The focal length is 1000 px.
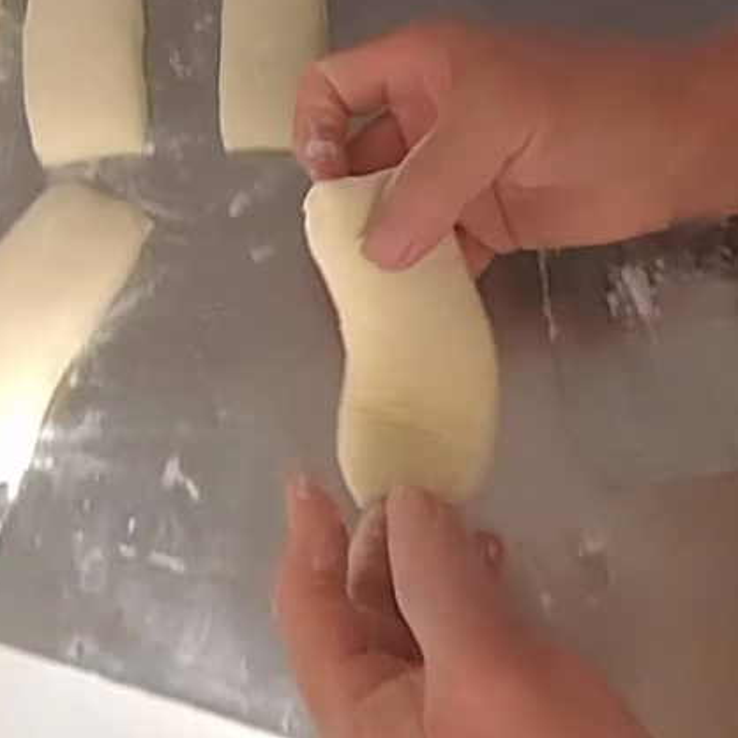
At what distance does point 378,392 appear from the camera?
327 millimetres

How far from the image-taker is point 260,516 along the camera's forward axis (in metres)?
0.373

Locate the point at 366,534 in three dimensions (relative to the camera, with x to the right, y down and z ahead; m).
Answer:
(-0.001, 0.053, 0.332)

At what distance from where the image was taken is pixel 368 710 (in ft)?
0.865

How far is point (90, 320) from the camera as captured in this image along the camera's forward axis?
38.1 cm

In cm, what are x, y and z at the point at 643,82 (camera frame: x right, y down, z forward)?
(8.1, -8.6, 30.0)

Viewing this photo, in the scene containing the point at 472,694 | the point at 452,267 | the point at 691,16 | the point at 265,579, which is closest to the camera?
the point at 472,694

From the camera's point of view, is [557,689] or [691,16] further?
[691,16]

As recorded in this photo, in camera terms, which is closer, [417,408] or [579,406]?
[417,408]

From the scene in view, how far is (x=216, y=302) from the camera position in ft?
1.281

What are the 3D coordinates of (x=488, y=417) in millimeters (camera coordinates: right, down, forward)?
(39, 16, 341)

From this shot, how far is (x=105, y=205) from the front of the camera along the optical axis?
394 millimetres

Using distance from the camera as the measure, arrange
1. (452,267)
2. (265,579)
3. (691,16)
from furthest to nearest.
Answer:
1. (691,16)
2. (265,579)
3. (452,267)

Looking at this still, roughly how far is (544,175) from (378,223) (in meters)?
0.053

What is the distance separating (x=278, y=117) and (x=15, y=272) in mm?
123

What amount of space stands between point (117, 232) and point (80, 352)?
50 mm

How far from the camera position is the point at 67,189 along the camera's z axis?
0.394m

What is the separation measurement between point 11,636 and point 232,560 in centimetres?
8.3

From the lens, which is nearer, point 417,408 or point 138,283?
point 417,408

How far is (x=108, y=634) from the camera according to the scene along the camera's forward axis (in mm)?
357

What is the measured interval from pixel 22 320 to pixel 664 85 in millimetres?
241

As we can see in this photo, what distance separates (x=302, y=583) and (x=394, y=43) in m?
0.176

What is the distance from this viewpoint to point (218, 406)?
0.380 metres
